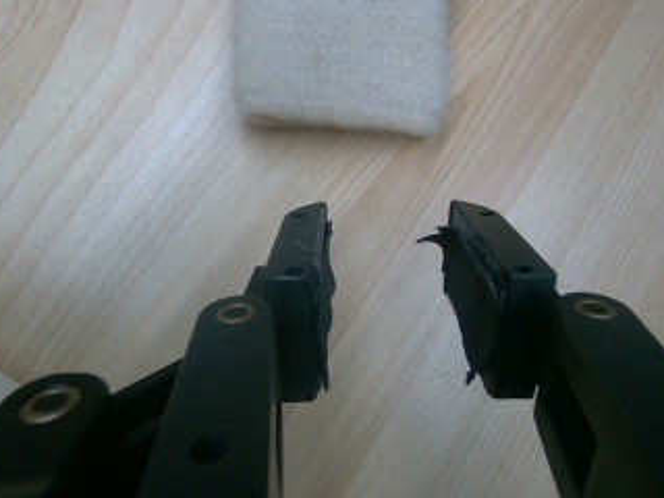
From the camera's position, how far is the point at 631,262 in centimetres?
16.5

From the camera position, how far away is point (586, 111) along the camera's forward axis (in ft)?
0.58

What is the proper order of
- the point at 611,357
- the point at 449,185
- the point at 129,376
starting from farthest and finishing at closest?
1. the point at 449,185
2. the point at 129,376
3. the point at 611,357

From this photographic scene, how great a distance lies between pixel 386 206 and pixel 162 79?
0.09 metres

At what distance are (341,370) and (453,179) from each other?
80mm

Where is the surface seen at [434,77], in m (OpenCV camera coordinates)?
(0.036, -0.059, 0.153)

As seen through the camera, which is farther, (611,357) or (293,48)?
(293,48)

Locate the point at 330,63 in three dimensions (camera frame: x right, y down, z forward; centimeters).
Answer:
(0.0, -6.2, 15.1)

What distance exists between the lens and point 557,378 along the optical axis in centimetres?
7.3

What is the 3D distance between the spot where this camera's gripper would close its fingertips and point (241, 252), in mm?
62

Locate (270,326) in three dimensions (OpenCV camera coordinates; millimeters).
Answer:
(-10, 12, 73)

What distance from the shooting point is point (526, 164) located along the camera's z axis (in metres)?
0.17

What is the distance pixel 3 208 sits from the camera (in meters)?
0.15

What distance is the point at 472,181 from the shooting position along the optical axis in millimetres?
166

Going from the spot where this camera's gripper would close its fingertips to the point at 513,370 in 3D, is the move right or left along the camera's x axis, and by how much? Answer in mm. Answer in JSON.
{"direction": "right", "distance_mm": 22}

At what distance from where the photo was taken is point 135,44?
0.542 feet

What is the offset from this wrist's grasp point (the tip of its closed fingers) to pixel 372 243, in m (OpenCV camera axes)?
(0.003, 0.003, 0.051)

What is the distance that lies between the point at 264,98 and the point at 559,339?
121 mm

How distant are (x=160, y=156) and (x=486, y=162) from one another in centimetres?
11.8

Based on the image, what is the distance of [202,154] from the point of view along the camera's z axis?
15.9 cm

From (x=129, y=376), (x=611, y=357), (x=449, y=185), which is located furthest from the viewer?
(x=449, y=185)

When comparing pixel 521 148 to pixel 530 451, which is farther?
pixel 521 148

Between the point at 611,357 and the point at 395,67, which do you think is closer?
the point at 611,357

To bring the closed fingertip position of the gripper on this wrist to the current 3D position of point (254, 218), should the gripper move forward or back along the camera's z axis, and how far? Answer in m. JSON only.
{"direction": "forward", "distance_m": 0.049}

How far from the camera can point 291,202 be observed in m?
0.16

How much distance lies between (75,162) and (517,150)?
158mm

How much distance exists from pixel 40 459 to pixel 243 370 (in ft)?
0.08
